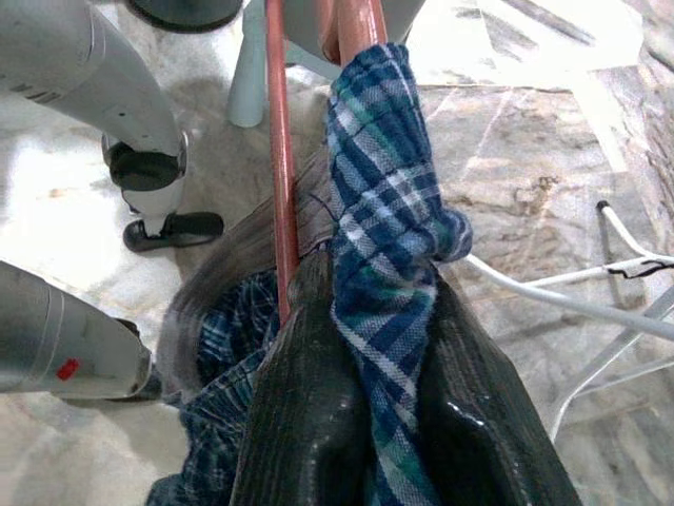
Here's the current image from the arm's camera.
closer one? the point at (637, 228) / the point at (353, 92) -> Looks like the point at (353, 92).
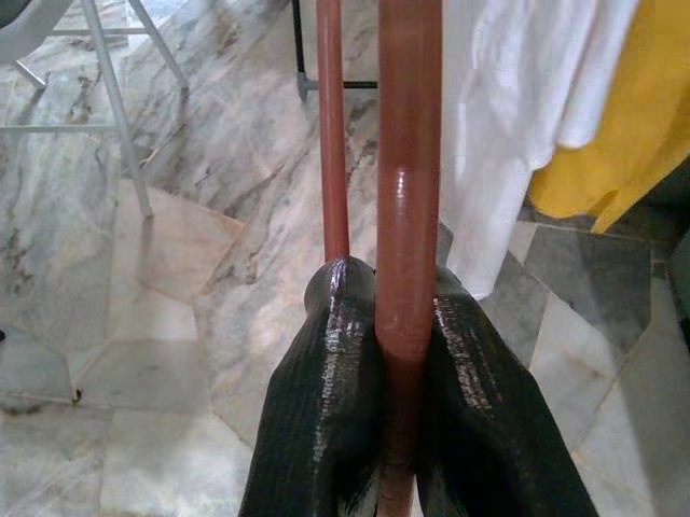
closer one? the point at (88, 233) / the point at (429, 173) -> Looks like the point at (429, 173).
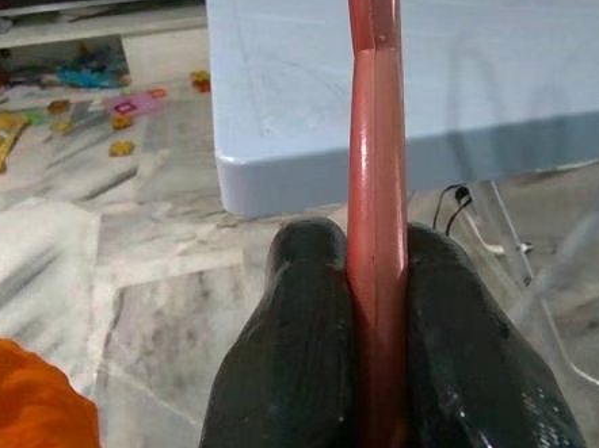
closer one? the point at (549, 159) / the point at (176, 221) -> Looks like the point at (549, 159).
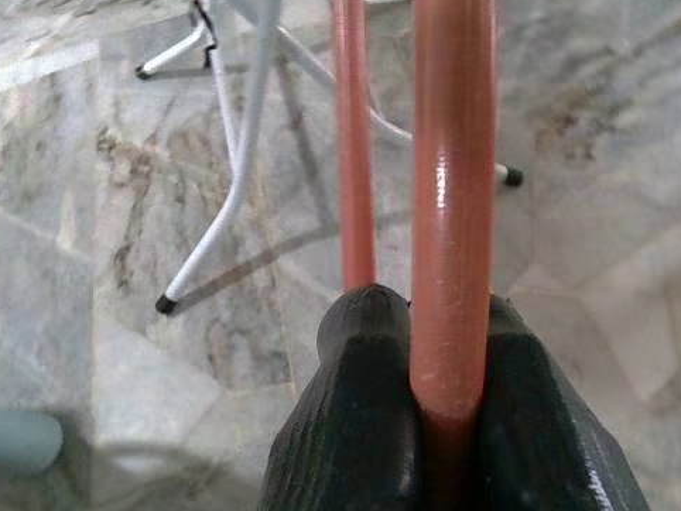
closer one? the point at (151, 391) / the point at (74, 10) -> Looks like the point at (151, 391).
